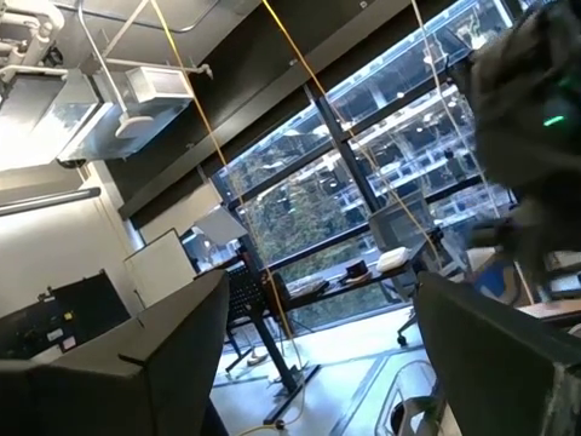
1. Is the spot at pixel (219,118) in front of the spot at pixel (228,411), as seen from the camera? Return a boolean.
false
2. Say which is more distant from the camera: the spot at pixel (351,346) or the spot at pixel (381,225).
spot at pixel (351,346)
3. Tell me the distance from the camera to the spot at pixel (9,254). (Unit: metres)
3.36
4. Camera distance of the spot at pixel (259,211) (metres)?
3.67
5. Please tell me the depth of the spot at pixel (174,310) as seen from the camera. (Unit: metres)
0.08
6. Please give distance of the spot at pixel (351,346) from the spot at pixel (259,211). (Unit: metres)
1.44
